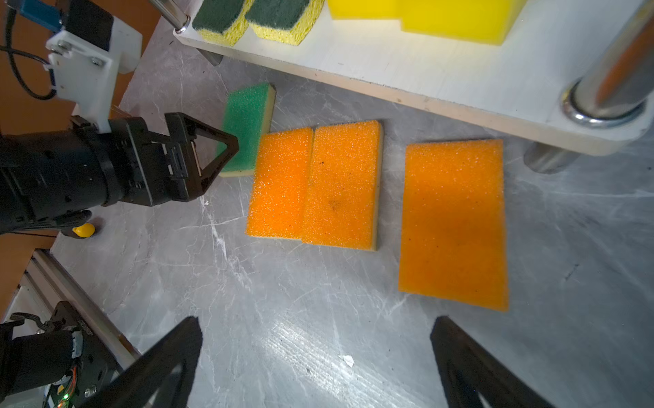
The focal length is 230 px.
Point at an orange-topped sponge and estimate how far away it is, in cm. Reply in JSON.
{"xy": [453, 258], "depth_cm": 16.6}
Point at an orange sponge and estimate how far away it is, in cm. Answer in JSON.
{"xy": [278, 199], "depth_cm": 24.3}
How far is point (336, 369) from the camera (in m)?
0.197
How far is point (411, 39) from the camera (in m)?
0.174
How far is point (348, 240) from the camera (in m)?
0.200
